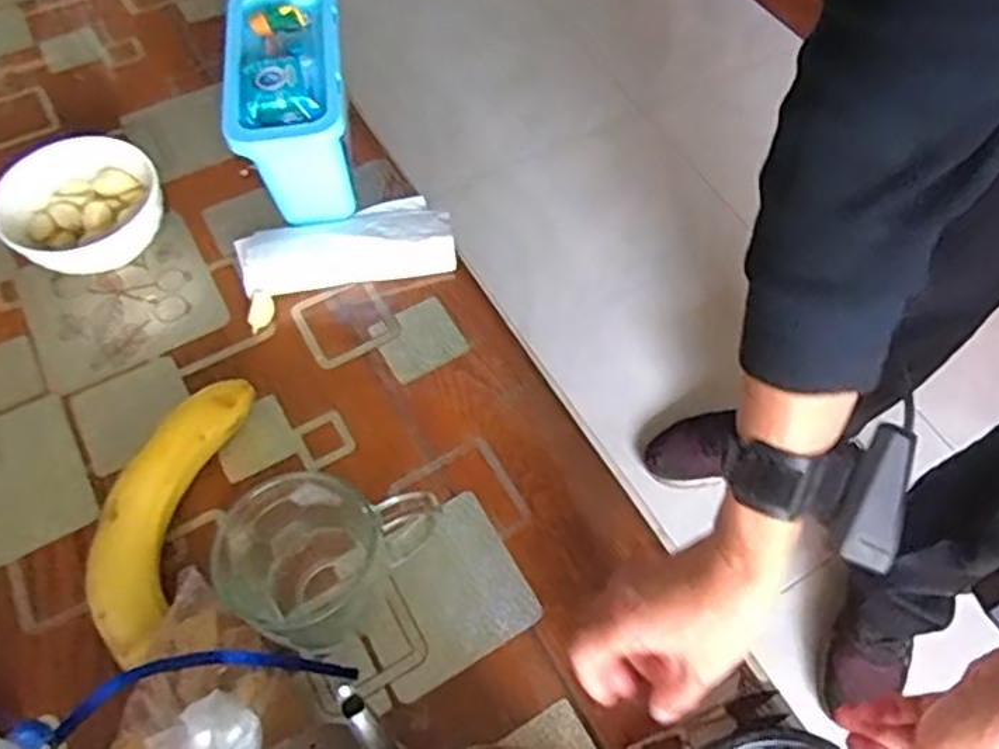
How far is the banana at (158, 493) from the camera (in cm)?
53.0
